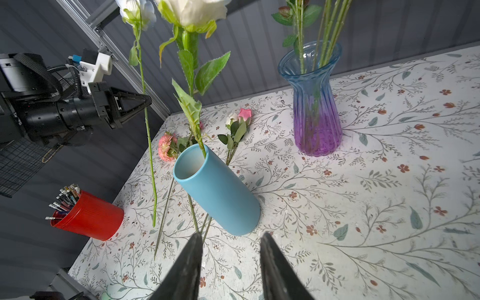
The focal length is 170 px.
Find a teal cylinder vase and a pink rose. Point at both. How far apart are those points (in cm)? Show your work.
Teal cylinder vase: pixel (205, 177), depth: about 25.5 cm
Pink rose: pixel (164, 143), depth: about 66.6 cm
Gap in the image plane: about 23.3 cm
Depth gap = 66.6 - 25.5 = 41.1 cm
Total distance = sqrt(gap in the image plane^2 + depth gap^2) = sqrt(23.3^2 + 41.1^2) = 47.2 cm
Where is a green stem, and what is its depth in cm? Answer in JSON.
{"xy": [160, 230], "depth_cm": 49.1}
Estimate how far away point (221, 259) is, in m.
0.37
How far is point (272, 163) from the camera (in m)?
0.46
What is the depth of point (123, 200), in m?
0.66
